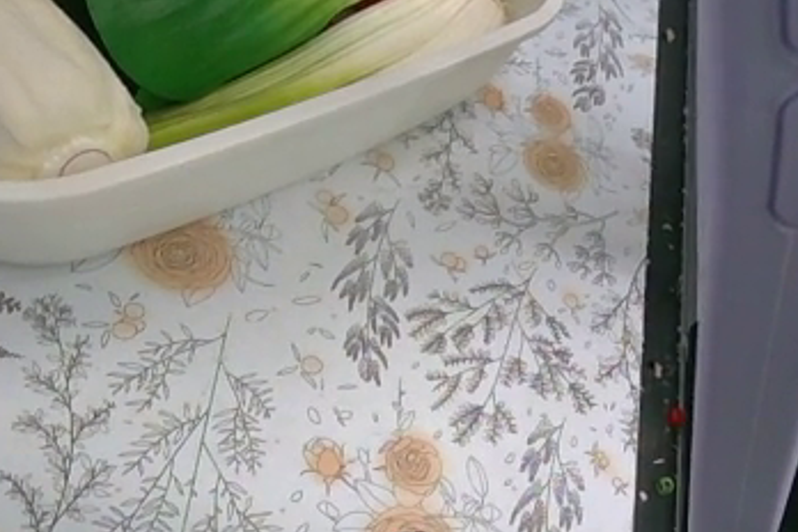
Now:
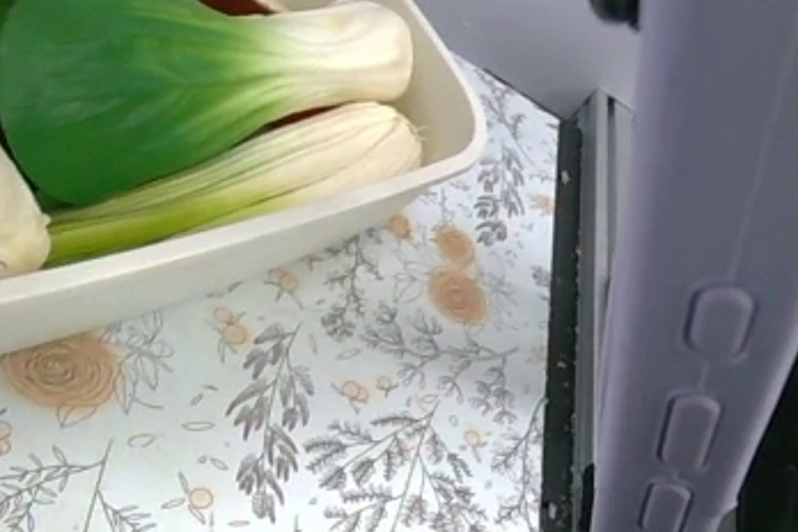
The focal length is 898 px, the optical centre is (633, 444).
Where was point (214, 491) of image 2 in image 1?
[323, 359]
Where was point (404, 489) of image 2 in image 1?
[503, 352]
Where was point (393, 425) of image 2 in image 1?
[491, 292]
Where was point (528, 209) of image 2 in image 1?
[627, 70]
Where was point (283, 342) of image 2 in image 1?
[382, 219]
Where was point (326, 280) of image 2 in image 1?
[422, 157]
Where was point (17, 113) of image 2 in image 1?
[107, 14]
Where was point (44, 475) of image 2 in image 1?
[175, 349]
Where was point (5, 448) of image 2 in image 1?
[141, 326]
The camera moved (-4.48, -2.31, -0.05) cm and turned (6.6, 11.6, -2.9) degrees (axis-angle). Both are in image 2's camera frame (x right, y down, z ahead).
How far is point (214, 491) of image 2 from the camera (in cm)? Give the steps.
Match in image 1: (323, 359)
Lens distortion: small
Corrected for the turn = (323, 359) rotated by (-6.6, -11.6, 2.9) degrees = (106, 438)
Disparity in x = 106 - 214 = -108 px
Pixels from centre = 106 - 633 = -527 px
Depth = (focal length * move right - pixels from centre * move ahead) / disparity = (898 * (-4.48) - (-527) * (-0.05)) / (-108) = (-4023.04 - 26.35) / (-108) = -4049.39 / (-108) = 37.5 cm
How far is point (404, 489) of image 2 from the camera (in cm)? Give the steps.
Match in image 1: (503, 352)
Lens distortion: small
Corrected for the turn = (503, 352) rotated by (-6.6, -11.6, 2.9) degrees = (313, 443)
Disparity in x = 313 - 404 = -91 px
Pixels from centre = 313 - 633 = -320 px
Depth = (focal length * move right - pixels from centre * move ahead) / disparity = (898 * (-4.48) - (-320) * (-0.05)) / (-91) = (-4023.04 - 16) / (-91) = -4039.04 / (-91) = 44.4 cm
